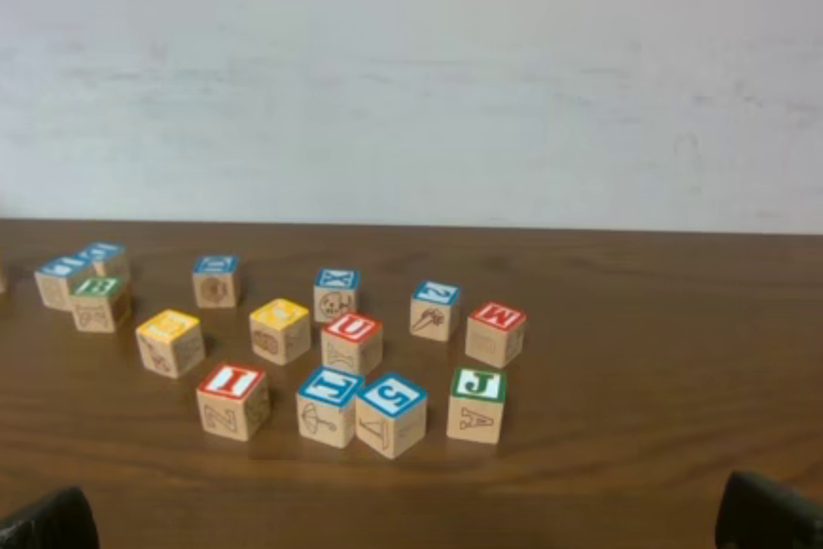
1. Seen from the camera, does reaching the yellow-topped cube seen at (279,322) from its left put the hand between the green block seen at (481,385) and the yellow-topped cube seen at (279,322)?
no
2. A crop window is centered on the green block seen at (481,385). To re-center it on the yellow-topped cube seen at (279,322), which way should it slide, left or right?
left
